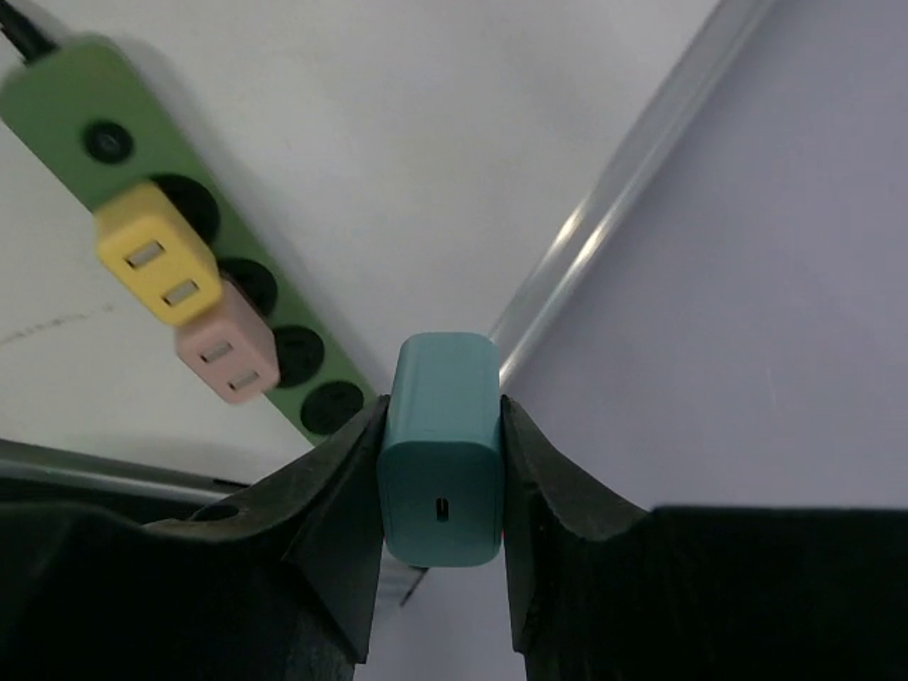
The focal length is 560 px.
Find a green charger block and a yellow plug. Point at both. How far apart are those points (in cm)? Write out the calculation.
Green charger block: at (440, 397), depth ≈ 12.6 cm
Yellow plug: at (149, 247), depth ≈ 19.0 cm
Gap across the image ≈ 11.2 cm
Depth gap = 19.0 - 12.6 = 6.4 cm
Total distance = √(gap across the image² + depth gap²) = √(11.2² + 6.4²) = 12.9 cm
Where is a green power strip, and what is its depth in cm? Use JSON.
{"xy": [80, 107], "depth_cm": 20.0}
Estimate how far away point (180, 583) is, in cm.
3.1
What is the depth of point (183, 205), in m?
0.231
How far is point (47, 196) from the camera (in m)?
0.231
